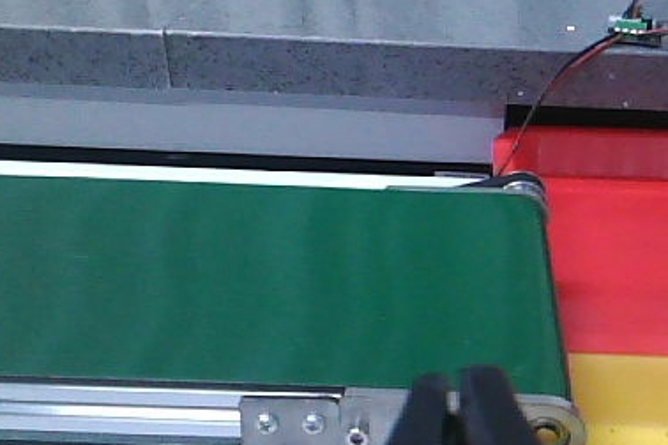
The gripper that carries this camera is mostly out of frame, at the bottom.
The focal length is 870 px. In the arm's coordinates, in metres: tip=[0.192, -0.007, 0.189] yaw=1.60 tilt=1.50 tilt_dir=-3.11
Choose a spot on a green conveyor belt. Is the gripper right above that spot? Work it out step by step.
Green conveyor belt: at (92, 279)
Going straight down, the gripper lands: below the image
Offset right in the image ≈ -0.145 m
Offset up in the image ≈ 0.208 m
Image right, in the arm's axes = (cos(yaw), sin(yaw)) = (cos(1.60), sin(1.60)) = (-0.029, 1.000)
Image up, in the arm's axes = (-sin(yaw), cos(yaw)) = (-1.000, -0.029)
Move = offset right × image right + offset up × image up = -0.145 × (-0.029, 1.000) + 0.208 × (-1.000, -0.029) = (-0.204, -0.151) m
Goal = tip + move = (0.192, -0.007) + (-0.204, -0.151) = (-0.012, -0.158) m
Distance to move = √((-0.204)² + (-0.151)²) = 0.254 m
Lined up (within 0.02 m)? 0.254 ≥ 0.02, so no
